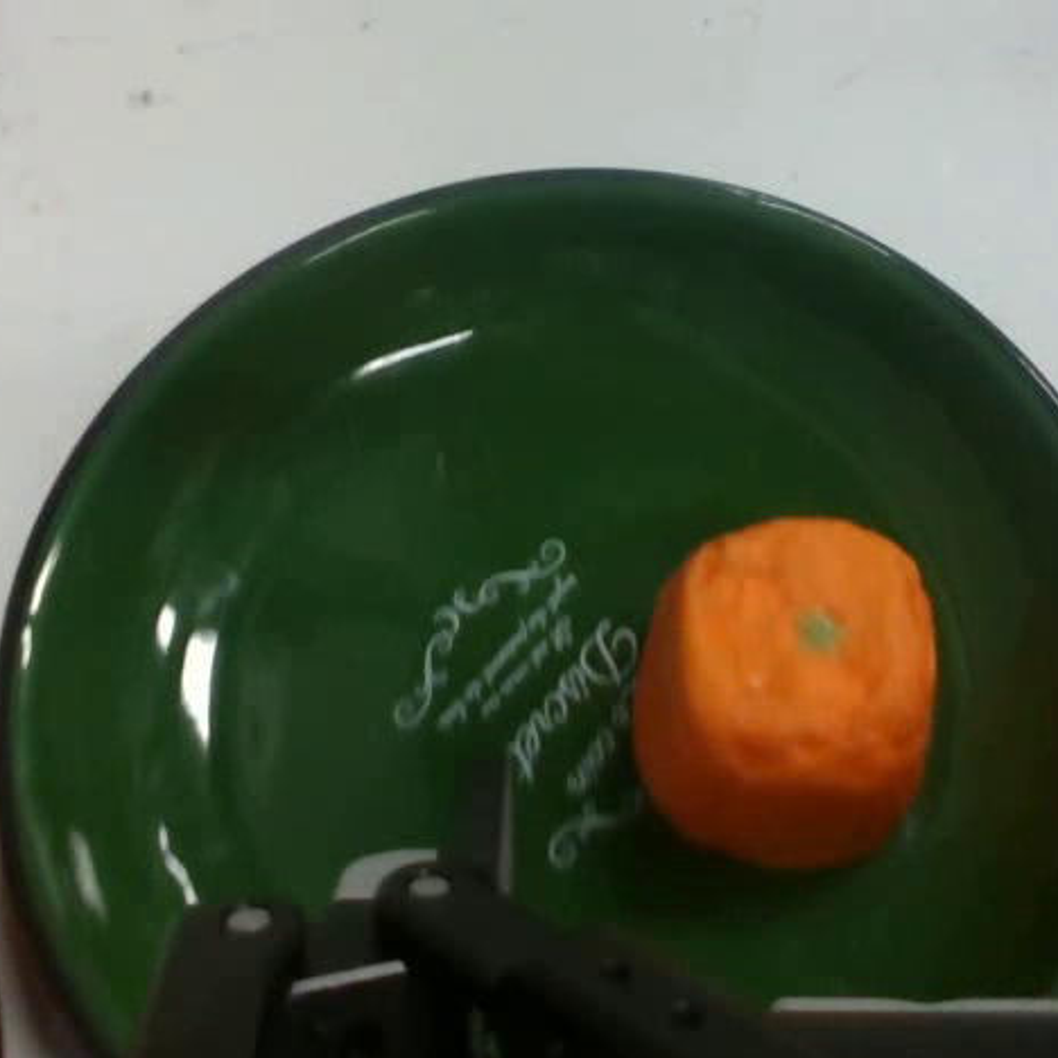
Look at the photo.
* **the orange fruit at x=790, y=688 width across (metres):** 0.054
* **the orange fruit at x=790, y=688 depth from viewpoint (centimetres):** 23.5
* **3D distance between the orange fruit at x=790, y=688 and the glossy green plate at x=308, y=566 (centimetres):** 11.5
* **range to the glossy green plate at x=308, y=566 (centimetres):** 29.7
